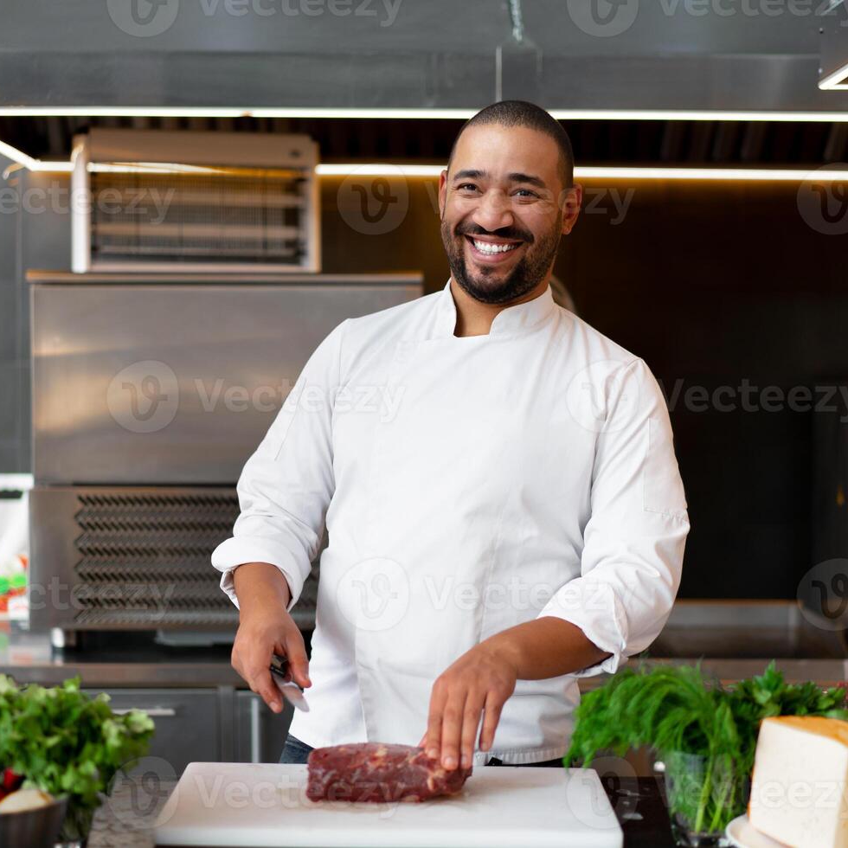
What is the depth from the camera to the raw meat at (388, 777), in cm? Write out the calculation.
Edges: (307, 772), (471, 772)
True span parallel to the image plane ~ 18.2 cm
Span in pixels = 471 - 307 = 164 px
Focal length ~ 1230 px
Depth = focal length * true span / span in pixels = 1230 * 18.2 / 164 = 136.5 cm
